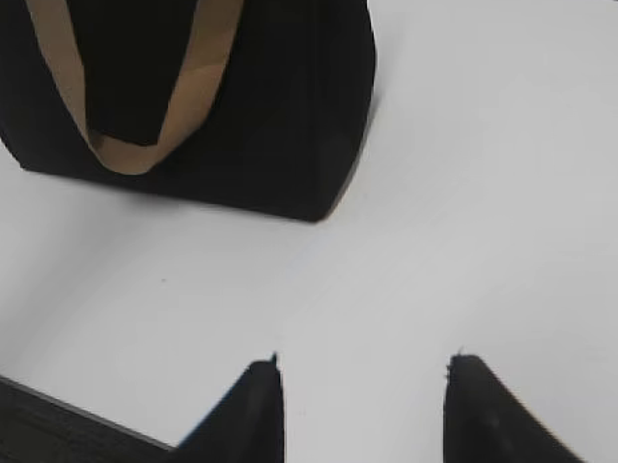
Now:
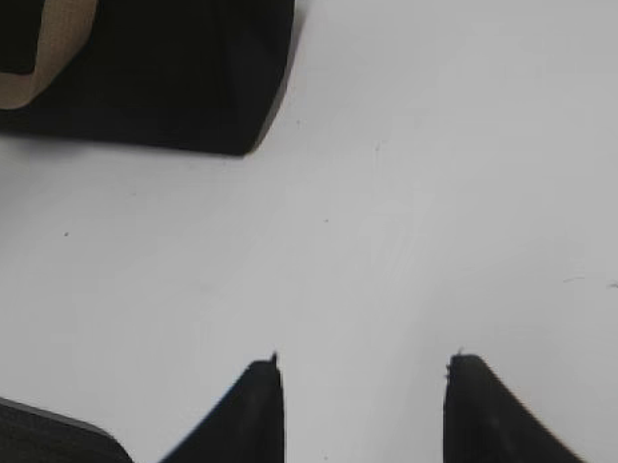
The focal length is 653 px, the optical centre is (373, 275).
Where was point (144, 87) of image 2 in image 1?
[244, 164]
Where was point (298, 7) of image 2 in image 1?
[375, 92]
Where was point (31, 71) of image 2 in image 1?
[153, 144]
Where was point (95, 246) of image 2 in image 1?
[192, 293]
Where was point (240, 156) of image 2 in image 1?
[314, 222]
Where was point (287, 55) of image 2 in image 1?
[362, 134]
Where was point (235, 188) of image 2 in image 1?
[311, 250]
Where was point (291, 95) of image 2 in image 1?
[363, 170]
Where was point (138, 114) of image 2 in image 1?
[235, 183]
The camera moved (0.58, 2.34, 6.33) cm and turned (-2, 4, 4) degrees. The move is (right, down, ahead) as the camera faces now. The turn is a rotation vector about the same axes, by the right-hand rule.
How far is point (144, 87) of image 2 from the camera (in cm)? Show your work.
Match in image 1: (244, 164)
Lens distortion: small
Corrected for the turn = (244, 164) rotated by (2, -4, -4) degrees = (186, 149)
Parallax in y = 149 − 87 = 62 px
Pixels from centre = 149 − 275 = -126 px
Depth = (focal length × move down − pixels from centre × move ahead) / parallax = (653 × 2.34 − (-126) × 6.33) / 62 = (1528.02 − (-797.58)) / 62 = 2325.6 / 62 = 37.5 cm
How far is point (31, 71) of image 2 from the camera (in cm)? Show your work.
Match in image 1: (153, 144)
Lens distortion: small
Corrected for the turn = (153, 144) rotated by (2, -4, -4) degrees = (89, 134)
Parallax in y = 134 − 71 = 63 px
Pixels from centre = 134 − 275 = -141 px
Depth = (focal length × move down − pixels from centre × move ahead) / parallax = (653 × 2.34 − (-141) × 6.33) / 63 = (1528.02 − (-892.53)) / 63 = 2420.55 / 63 = 38.4 cm
